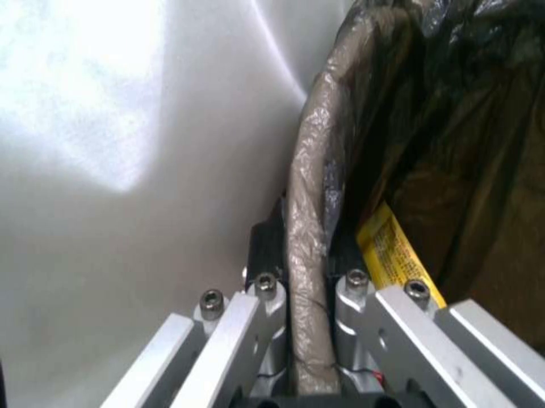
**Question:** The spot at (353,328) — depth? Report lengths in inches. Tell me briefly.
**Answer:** Its depth is about 3.6 inches.

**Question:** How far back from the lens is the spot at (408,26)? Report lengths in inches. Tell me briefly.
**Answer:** It's 5.2 inches away.

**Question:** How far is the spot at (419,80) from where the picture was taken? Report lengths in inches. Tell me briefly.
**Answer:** I'd say 6.1 inches.

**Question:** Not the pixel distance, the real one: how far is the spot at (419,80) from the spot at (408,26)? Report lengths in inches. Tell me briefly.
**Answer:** Close to 1.2 inches.

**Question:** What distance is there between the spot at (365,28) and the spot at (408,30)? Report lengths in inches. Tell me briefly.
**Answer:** The distance is about 1.3 inches.

